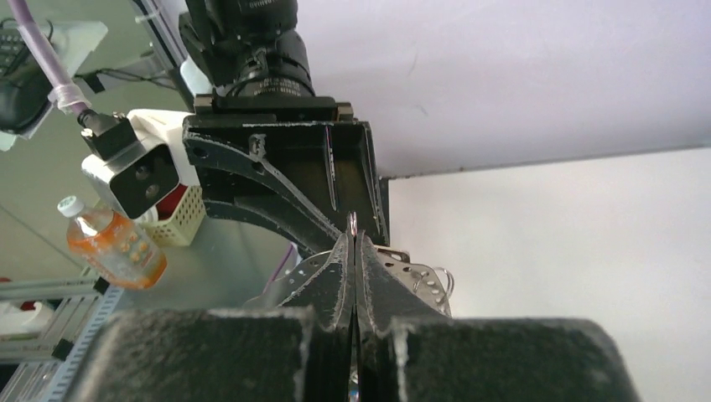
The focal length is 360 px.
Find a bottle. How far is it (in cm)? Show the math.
Pixel: (107, 240)
Edge pixels: (59, 202), (156, 281)
Apparent size = √((156 - 59)² + (281 - 202)²) = 125 px
Real size ≈ 19.8 cm
Depth = focal length × real size / apparent size = 360 × 19.8 / 125 = 57.0 cm
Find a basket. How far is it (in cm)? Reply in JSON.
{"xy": [173, 230], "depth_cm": 67.9}
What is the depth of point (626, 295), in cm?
50.4
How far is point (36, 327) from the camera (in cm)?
64.2
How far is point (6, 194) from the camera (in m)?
1.12
